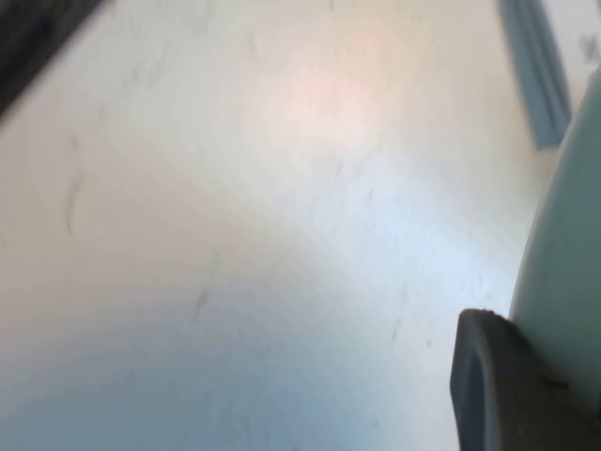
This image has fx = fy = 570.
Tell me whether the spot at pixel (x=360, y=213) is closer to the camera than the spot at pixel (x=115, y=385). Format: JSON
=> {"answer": false}
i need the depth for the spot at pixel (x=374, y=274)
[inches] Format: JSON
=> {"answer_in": 11.7}
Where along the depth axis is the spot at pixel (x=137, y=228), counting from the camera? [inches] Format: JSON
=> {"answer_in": 10.0}
